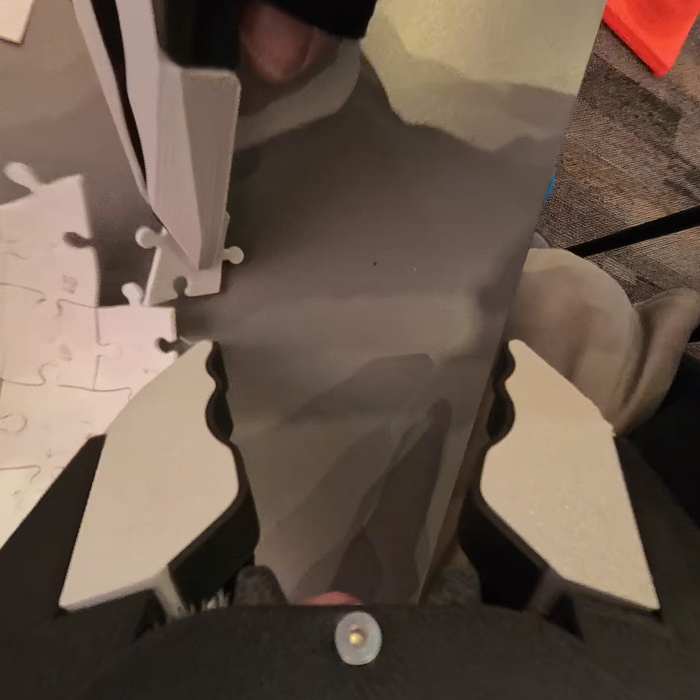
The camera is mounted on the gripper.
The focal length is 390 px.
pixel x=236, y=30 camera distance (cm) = 8
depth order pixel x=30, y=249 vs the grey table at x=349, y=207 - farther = grey table at x=349, y=207
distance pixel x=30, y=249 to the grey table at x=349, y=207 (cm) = 11
